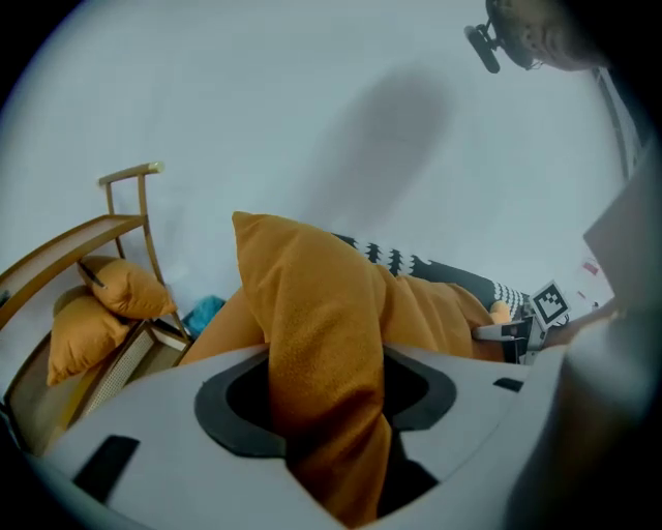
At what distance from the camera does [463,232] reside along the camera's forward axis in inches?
14.05

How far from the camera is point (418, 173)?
305 millimetres

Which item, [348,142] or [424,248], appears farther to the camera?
[424,248]

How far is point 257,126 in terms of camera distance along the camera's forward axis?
26.9 centimetres

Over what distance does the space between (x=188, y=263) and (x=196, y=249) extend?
7.0 cm

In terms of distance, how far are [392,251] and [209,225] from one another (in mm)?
511

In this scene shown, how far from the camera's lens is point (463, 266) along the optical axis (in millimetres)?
403

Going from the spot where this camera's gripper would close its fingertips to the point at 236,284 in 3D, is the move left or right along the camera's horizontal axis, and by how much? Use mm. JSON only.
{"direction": "left", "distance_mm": 294}

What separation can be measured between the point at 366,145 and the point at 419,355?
383 mm

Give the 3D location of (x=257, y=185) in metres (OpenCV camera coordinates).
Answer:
(-0.168, -0.194, 0.333)

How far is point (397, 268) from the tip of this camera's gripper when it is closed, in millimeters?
329

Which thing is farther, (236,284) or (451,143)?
(236,284)

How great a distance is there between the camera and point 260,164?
31.0 cm

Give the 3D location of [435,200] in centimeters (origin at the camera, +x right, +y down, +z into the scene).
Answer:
(27.3, -16.6, 32.8)

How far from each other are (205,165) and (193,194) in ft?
0.289

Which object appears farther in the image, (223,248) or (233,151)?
(223,248)

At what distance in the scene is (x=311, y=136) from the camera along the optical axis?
28.2 cm

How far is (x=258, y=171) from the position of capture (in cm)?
31.8

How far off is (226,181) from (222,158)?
59 millimetres

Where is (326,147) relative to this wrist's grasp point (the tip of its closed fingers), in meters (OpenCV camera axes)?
(-0.009, -0.314, 0.184)

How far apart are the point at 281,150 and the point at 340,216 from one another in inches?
8.12

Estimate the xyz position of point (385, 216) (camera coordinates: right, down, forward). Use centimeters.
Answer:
(14.2, -12.1, 35.8)

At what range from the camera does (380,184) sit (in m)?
0.326

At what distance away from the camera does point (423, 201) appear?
13.10 inches
